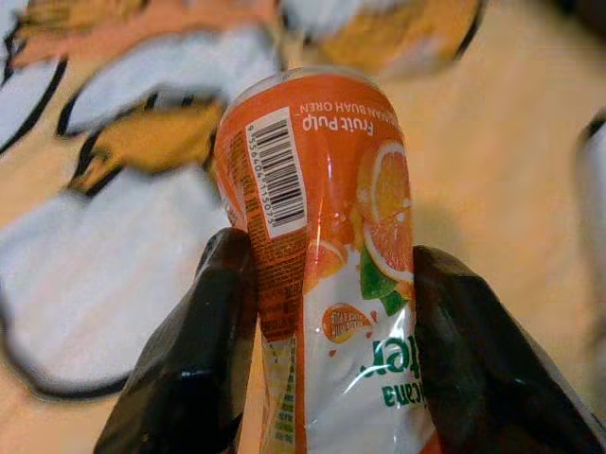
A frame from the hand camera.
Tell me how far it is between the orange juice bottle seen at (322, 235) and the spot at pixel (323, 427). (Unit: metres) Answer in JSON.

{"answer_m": 0.038}

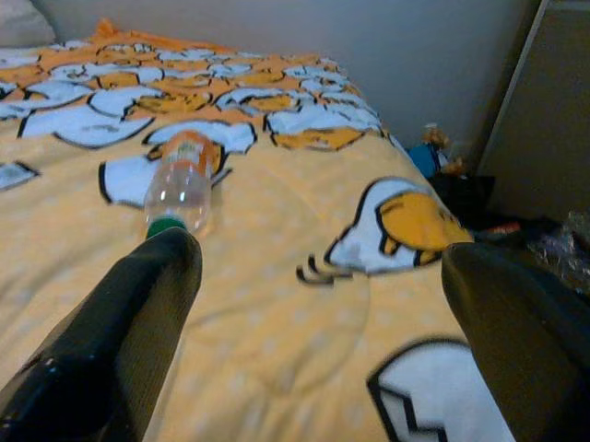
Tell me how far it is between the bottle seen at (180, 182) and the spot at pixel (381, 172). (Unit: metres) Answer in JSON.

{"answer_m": 0.222}

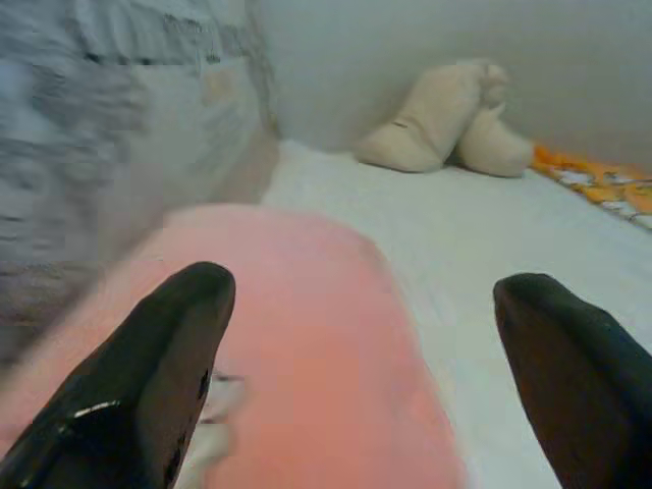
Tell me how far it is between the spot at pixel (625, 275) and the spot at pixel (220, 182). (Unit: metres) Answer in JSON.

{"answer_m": 0.657}

